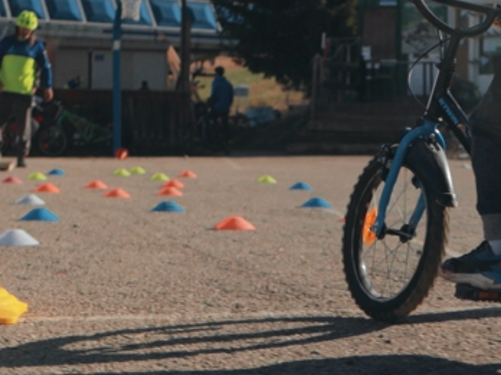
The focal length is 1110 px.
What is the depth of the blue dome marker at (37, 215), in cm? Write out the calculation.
Edge pixels: (21, 218), (59, 219)
Real span across the view ≈ 27.9 cm
Span in the image = √((59 - 21)² + (219 - 218)²) = 38 px
Depth = focal length · real span / span in the image = 1110 · 27.9 / 38 = 815.0 cm
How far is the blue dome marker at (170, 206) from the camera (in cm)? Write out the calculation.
Edge pixels: (152, 208), (184, 209)
Real span across the view ≈ 25.7 cm
Span in the image = √((184 - 152)² + (209 - 208)²) = 32 px
Depth = focal length · real span / span in the image = 1110 · 25.7 / 32 = 891.5 cm
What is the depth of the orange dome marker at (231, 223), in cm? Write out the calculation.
Edge pixels: (212, 227), (255, 227)
Real span across the view ≈ 29.0 cm
Span in the image = 255 - 212 = 43 px
Depth = focal length · real span / span in the image = 1110 · 29.0 / 43 = 748.6 cm
